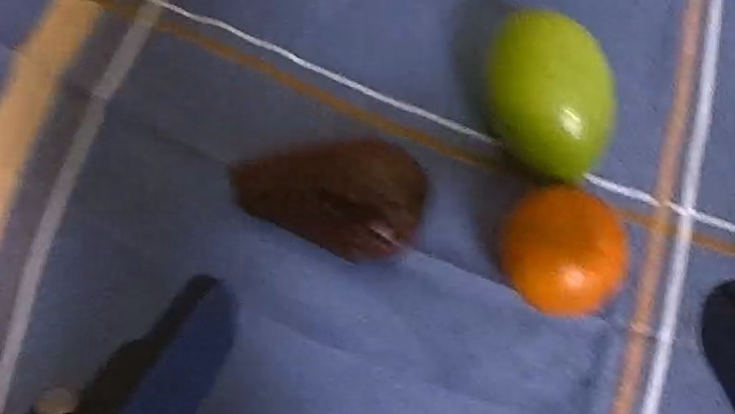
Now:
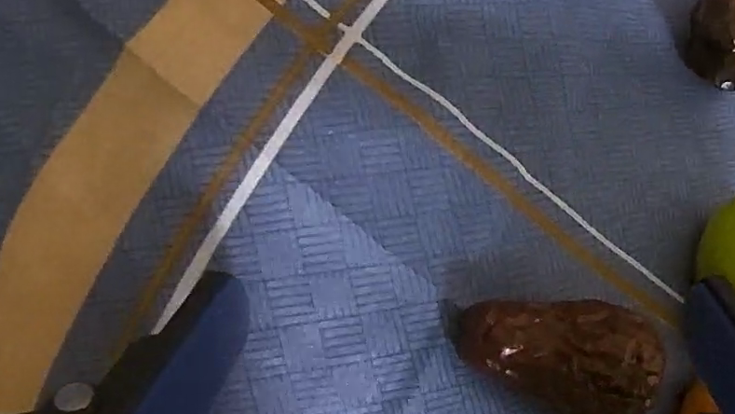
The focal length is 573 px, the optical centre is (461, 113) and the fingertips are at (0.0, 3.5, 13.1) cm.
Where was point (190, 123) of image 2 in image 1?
[55, 91]
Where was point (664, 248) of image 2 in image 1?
[453, 91]
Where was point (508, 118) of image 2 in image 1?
[279, 23]
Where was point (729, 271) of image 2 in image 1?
[504, 93]
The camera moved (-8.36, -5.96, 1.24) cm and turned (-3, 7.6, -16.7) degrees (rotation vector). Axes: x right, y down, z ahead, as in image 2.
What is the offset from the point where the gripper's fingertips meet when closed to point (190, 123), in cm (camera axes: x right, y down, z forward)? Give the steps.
Match in image 1: (55, 91)
Lens distortion: too large to triangulate
Depth by eye ≈ 12.5 cm
Right of the camera ≈ -6.4 cm
Down from the camera ≈ 0.2 cm
From the fingertips = (right, down, depth) - fingertips = (-6.4, 0.2, 12.5) - (0.0, 3.5, 13.1) = (-6.4, -3.3, -0.6) cm
If I closed now, would that point be between the fingertips? no
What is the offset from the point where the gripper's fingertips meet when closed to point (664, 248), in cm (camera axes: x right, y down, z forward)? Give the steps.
Match in image 1: (453, 91)
Lens distortion: noticeable, but triangulation still works here
Corrected for the turn = (453, 91) rotated by (3, -7.6, 16.7) degrees = (388, 48)
Shift in x = 388 - 664 = -276 px
Pixels from centre = 388 - 461 = -73 px
Depth = (focal length * move right - pixels from centre * move ahead) / shift = (573 * (-8.36) - (-73) * 1.24) / (-276) = (-4790.28 - (-90.52)) / (-276) = -4699.76 / (-276) = 17.0 cm
Right of the camera ≈ 6.4 cm
Down from the camera ≈ 4.3 cm
From the fingertips = (right, down, depth) - fingertips = (6.4, 4.3, 17.0) - (0.0, 3.5, 13.1) = (6.4, 0.8, 3.9) cm
If I closed now, would that point be between the fingertips? no
